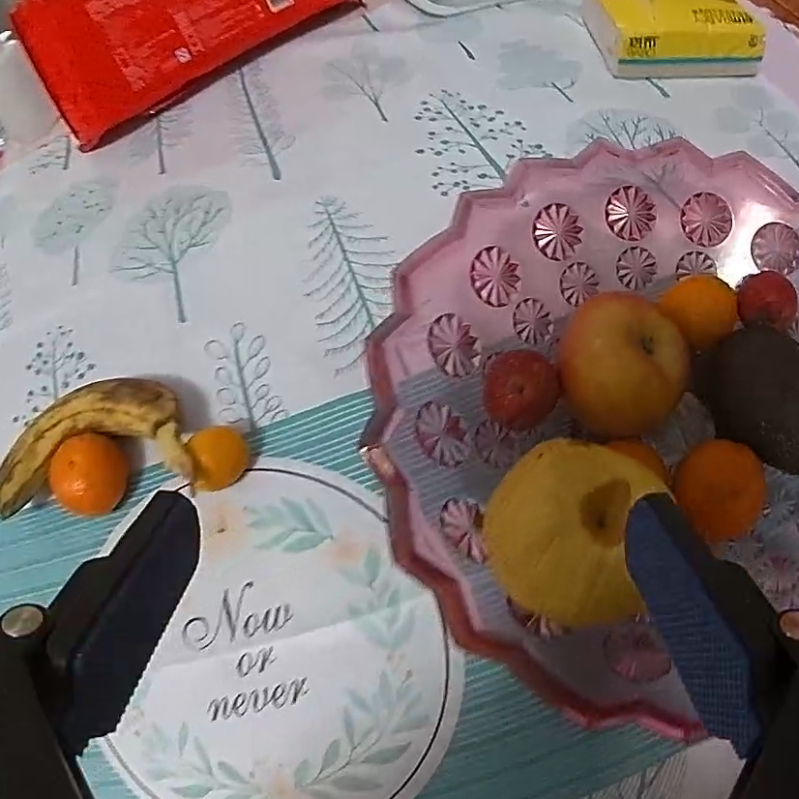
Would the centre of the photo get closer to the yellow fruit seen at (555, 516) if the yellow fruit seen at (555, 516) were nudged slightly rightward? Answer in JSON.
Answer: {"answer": "no"}
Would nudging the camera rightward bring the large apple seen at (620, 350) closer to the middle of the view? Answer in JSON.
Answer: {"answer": "yes"}
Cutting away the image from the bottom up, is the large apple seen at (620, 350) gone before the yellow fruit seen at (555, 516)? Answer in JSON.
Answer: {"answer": "no"}
